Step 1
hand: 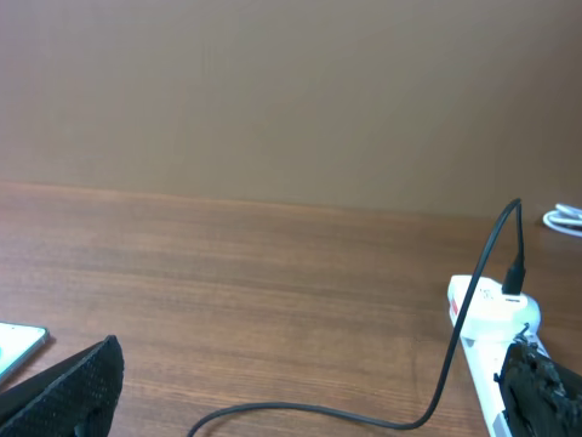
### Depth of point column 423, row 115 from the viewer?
562 mm

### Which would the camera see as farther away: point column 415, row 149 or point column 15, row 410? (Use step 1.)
point column 415, row 149

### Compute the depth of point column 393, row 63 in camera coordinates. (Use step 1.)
537 mm

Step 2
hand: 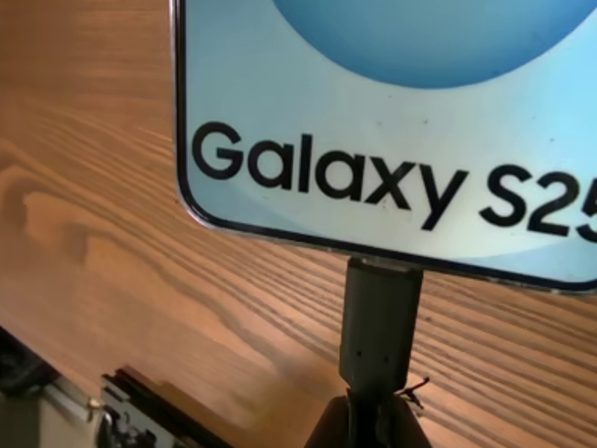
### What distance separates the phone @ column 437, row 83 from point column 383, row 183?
15 mm

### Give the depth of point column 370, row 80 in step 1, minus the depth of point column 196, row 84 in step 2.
478 mm

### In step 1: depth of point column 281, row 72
563 mm

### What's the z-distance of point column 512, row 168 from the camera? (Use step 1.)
577 mm

